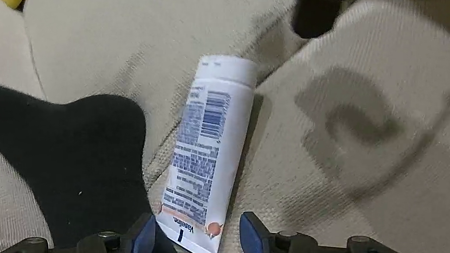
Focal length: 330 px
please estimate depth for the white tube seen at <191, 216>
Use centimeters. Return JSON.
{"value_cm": 18.3}
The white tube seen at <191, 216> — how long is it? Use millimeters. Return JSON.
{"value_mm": 112}
